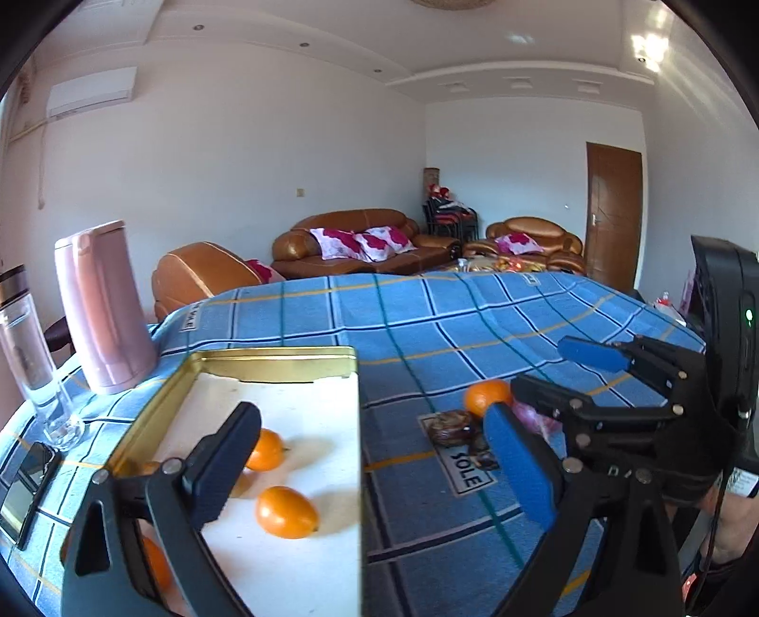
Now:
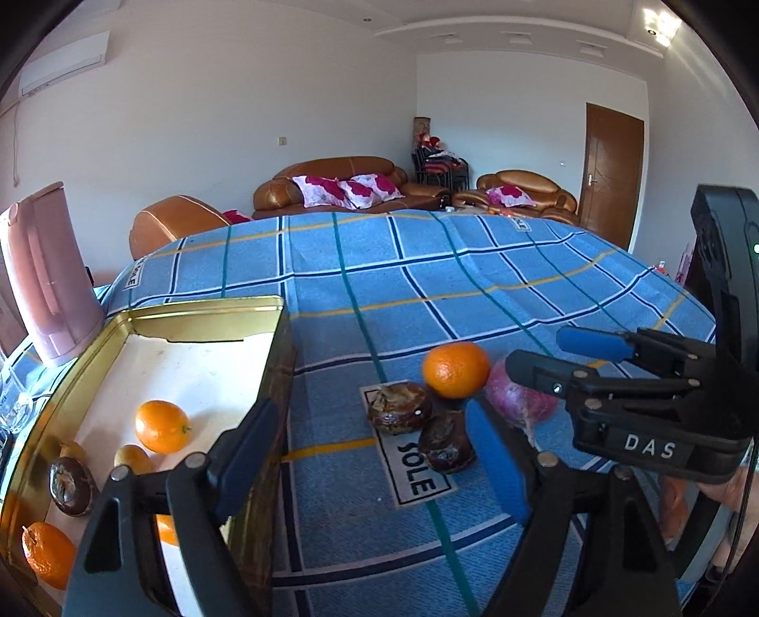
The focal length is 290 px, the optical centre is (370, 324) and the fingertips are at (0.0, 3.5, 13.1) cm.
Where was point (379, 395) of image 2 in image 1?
[436, 419]
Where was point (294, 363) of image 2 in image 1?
[362, 400]
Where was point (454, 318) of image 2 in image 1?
[481, 363]
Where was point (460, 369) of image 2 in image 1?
[494, 397]
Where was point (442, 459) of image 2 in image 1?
[486, 458]
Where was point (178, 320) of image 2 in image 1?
[251, 363]
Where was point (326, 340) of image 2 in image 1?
[383, 382]
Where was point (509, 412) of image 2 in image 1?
[530, 425]
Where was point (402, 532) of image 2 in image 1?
[462, 512]
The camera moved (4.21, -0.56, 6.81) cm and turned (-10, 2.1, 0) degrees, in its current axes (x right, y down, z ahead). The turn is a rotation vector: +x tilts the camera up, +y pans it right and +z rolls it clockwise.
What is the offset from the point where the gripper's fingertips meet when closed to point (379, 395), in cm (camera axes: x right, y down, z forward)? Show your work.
In image 1: (436, 419)
Lens distortion: too large to triangulate
Depth by eye ≈ 18.0 cm
Right of the camera = (x − centre x) × depth ÷ focal length = (379 − 370) × 18.0 ÷ 290 = 0.6 cm
Down from the camera = (y − centre y) × depth ÷ focal length = (395 − 324) × 18.0 ÷ 290 = 4.4 cm
From the fingertips = (right, down, depth) − fingertips = (0.6, 4.4, 18.0) − (0.0, 3.5, 13.1) = (0.6, 0.9, 4.9) cm
Between the fingers? no
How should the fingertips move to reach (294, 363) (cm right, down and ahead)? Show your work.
In image 1: (362, 400)
Lens distortion: small
With the camera's turn undone = (362, 400) rotated by (10, -2.1, 0) degrees = (352, 348)
Shift in x = 352 − 294 = 58 px
Pixels from centre = 352 − 370 = -18 px
Depth = (focal length × move right − pixels from centre × move ahead) ÷ shift = (290 × 4.21 − (-18) × 6.81) ÷ 58 = (1220.9 − (-122.58)) ÷ 58 = 1343.48 ÷ 58 = 23.2 cm
Right of the camera ≈ -6.2 cm
Down from the camera ≈ 3.2 cm
From the fingertips = (right, down, depth) − fingertips = (-6.2, 3.2, 23.2) − (0.0, 3.5, 13.1) = (-6.2, -0.3, 10.1) cm
Between the fingers? no
